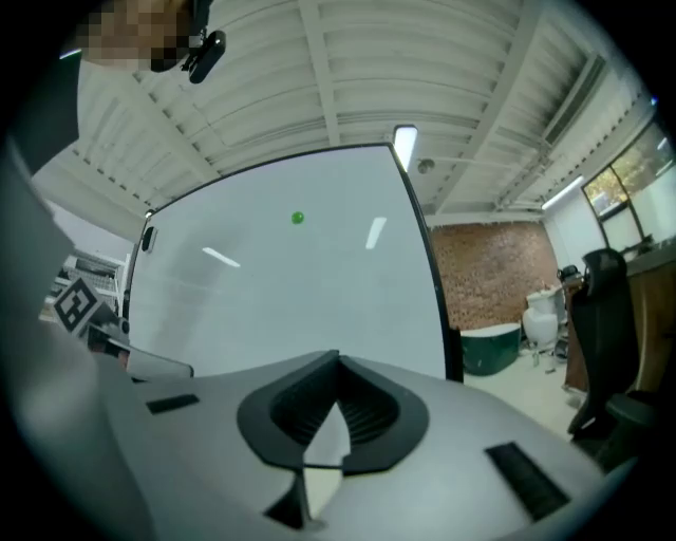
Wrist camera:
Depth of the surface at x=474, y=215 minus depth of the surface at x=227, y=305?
roughly 222.9 centimetres
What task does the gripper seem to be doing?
Possibly working at a whiteboard.
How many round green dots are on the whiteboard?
Just one.
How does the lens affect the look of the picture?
The view is strongly curved like a fisheye, with dark corners around it.
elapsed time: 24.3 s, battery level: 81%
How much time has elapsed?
The elapsed time is 24.3 seconds.
